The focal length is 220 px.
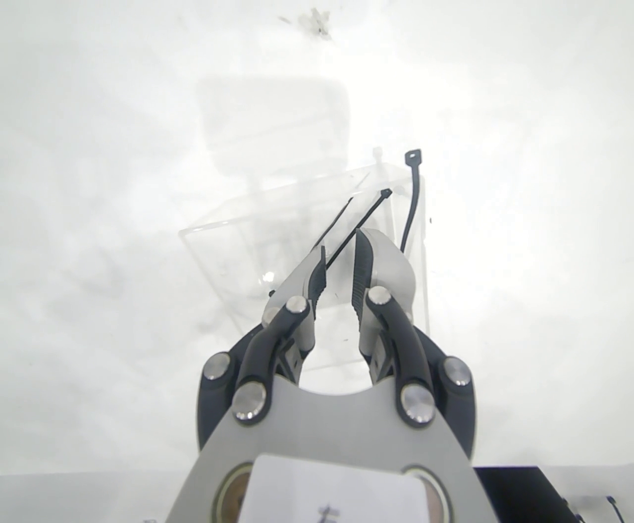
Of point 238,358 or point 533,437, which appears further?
point 533,437

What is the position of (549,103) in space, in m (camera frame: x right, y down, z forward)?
(0.105, -0.069, 0.108)

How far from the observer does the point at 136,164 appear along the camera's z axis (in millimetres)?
113

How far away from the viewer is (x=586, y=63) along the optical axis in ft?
0.33

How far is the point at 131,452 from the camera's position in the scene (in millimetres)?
238

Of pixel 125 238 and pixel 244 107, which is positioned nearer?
pixel 244 107

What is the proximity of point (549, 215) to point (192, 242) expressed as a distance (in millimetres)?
217

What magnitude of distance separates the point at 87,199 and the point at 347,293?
158 millimetres

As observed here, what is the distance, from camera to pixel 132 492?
0.923ft

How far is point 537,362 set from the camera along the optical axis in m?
0.20

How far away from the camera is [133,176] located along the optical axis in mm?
115

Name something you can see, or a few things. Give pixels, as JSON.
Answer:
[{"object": "clear box", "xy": [219, 230]}]

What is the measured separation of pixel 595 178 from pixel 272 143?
180 mm

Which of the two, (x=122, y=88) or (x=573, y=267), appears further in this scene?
(x=573, y=267)

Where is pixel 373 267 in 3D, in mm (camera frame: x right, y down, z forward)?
(15, 9, 91)

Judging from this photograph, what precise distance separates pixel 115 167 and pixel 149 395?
199 mm

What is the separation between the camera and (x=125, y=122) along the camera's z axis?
10.4 cm

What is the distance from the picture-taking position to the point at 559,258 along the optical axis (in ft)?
0.49
